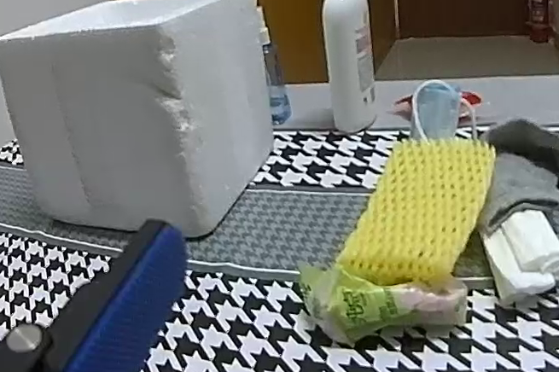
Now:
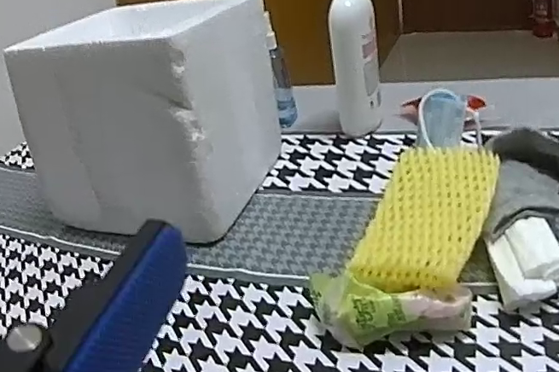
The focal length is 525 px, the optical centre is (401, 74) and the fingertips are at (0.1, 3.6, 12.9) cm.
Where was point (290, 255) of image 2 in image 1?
[280, 250]
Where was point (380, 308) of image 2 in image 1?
[371, 301]
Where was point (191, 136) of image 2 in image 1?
[180, 126]
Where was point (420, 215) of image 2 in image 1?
[413, 206]
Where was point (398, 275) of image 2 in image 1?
[389, 267]
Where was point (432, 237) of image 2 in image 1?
[425, 228]
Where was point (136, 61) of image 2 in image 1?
[125, 49]
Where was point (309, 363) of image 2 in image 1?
[298, 359]
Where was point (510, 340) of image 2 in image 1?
[507, 336]
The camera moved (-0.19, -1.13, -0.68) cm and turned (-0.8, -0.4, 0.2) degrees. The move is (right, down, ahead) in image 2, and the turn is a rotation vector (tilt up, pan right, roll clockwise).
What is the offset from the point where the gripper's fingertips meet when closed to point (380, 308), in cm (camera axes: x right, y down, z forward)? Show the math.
Same point in image 1: (371, 301)
Lens distortion: too large to triangulate
Depth by eye ≈ 25.2 cm
Right of the camera ≈ -1.1 cm
Down from the camera ≈ 12.1 cm
From the fingertips = (right, down, depth) - fingertips = (-1.1, 12.1, 25.2) - (0.1, 3.6, 12.9) = (-1.2, 8.5, 12.3) cm
Would the fingertips close on that exact spot? no
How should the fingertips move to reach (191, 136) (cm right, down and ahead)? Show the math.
Same point in image 1: (180, 126)
Lens distortion: large, but it has little effect on this depth
With the camera's turn undone = (180, 126) rotated by (0.8, 0.4, -0.2) degrees = (185, 119)
Shift in y = 119 - 136 = -17 px
Pixels from centre = 119 - 74 = 45 px
Depth = (focal length × move down - pixels from centre × move ahead) / shift = (525 × (-1.13) - 45 × (-0.68)) / (-17) = (-593.25 - (-30.6)) / (-17) = -562.65 / (-17) = 33.1 cm
Right of the camera ≈ -14.1 cm
Down from the camera ≈ 4.2 cm
From the fingertips = (right, down, depth) - fingertips = (-14.1, 4.2, 33.1) - (0.1, 3.6, 12.9) = (-14.2, 0.6, 20.2) cm
Would the fingertips close on that exact spot? no
